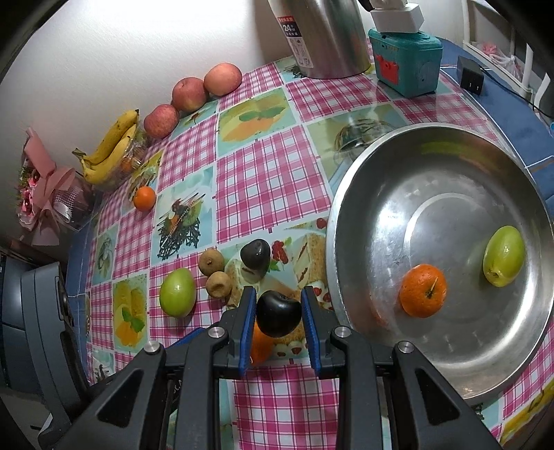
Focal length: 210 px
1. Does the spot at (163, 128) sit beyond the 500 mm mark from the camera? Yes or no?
no
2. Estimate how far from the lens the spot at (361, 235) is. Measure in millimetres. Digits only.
157
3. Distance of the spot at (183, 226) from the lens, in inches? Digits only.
9.9
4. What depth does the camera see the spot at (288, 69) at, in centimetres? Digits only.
30.0
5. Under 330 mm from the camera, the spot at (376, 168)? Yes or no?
yes
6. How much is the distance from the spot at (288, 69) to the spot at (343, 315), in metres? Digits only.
0.400
